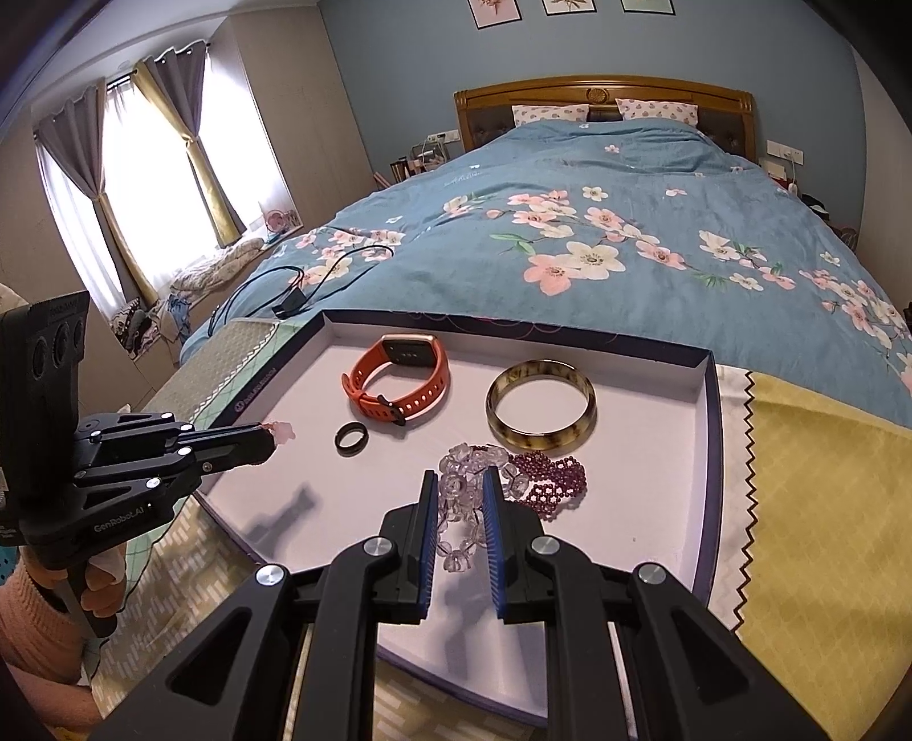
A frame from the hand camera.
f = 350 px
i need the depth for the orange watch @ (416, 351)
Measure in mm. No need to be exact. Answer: 233
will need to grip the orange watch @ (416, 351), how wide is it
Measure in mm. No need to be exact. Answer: 66
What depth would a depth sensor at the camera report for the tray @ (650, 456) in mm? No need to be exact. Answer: 158
